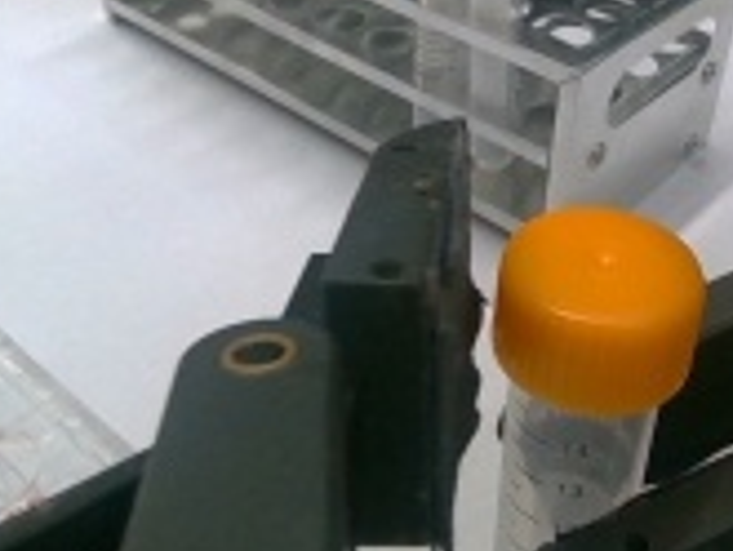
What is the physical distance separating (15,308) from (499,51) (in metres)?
0.159

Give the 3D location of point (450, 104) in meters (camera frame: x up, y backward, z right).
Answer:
(0.053, -0.297, 0.027)

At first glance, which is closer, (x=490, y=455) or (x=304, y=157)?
(x=490, y=455)

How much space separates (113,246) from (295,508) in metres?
0.270

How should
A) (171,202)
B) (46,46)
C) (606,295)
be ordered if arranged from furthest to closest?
(46,46) > (171,202) > (606,295)

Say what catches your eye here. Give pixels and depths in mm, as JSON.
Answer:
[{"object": "orange screw cap", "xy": [597, 308], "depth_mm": 92}]

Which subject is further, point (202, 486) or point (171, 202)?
point (171, 202)

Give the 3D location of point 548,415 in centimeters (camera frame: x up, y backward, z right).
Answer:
(-1.5, -10.1, 1.9)

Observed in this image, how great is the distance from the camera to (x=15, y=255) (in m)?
0.317

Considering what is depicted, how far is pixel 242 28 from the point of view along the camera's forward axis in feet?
1.217

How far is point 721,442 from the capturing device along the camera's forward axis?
0.431ft

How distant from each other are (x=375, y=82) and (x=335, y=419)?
0.897ft

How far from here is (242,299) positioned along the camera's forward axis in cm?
29.8

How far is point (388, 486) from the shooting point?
0.269 ft

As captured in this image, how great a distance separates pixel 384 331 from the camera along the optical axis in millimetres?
77

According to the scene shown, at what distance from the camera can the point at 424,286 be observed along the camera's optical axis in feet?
0.248

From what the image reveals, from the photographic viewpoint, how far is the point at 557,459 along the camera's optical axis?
10.4 centimetres

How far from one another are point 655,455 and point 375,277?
2.79 inches
